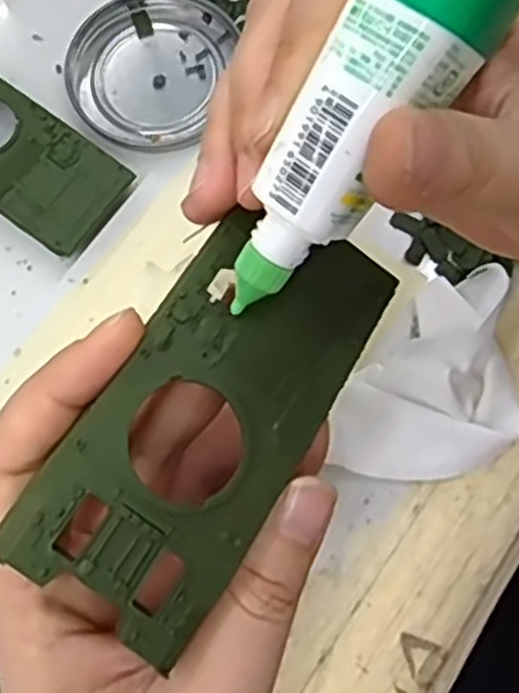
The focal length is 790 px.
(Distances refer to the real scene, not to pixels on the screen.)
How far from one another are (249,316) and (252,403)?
0.020 m

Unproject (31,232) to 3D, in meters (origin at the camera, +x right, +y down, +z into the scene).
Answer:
(-0.095, -0.048, 0.321)

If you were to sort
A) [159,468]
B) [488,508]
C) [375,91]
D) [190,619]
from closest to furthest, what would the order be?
[375,91], [190,619], [159,468], [488,508]

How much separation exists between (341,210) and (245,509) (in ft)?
0.224

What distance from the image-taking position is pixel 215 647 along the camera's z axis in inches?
6.86

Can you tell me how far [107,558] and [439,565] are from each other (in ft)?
0.550

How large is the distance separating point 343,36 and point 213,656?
0.129 meters

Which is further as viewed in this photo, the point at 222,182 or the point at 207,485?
the point at 207,485

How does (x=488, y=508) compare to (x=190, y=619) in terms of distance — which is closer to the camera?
(x=190, y=619)

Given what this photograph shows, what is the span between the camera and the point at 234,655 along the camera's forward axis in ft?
0.571

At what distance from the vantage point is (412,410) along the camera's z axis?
0.301m

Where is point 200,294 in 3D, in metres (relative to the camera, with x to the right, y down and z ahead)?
(-0.014, -0.012, 0.182)

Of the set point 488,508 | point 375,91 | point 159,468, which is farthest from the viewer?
point 488,508

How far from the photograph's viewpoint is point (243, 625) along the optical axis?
6.92 inches

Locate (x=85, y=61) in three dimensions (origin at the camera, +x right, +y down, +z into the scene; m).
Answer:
(-0.080, -0.130, 0.344)

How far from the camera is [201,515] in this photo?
175 mm

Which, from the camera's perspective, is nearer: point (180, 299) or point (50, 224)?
point (180, 299)

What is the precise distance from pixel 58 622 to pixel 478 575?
172mm

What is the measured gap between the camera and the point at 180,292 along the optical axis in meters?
0.181

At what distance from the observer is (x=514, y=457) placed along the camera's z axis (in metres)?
0.308

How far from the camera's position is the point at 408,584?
0.978 ft

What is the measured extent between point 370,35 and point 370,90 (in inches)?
0.40

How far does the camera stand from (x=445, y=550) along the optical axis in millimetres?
301
